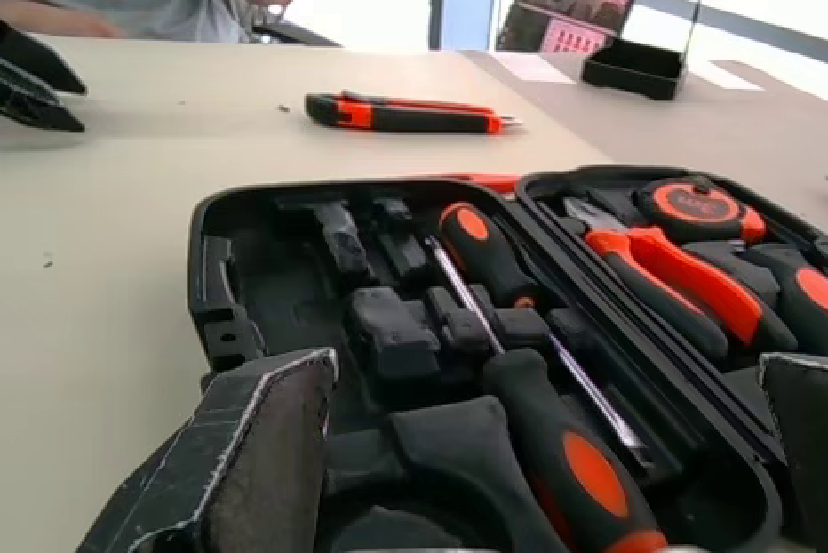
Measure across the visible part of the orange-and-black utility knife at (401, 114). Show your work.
Actual span ~ 15.8 cm
Edge pixels: (305, 105), (517, 126)
Apparent span = sqrt((517 - 305)**2 + (126 - 105)**2) = 213 px
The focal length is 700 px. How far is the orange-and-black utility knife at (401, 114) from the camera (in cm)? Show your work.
Distance = focal length * actual span / apparent span = 700 * 15.8 / 213 = 51.9 cm
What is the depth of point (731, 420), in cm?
22.1
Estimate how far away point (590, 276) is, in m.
0.288
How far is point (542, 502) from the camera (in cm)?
19.2
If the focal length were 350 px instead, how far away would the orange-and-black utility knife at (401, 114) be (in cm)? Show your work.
Distance = focal length * actual span / apparent span = 350 * 15.8 / 213 = 26.0 cm
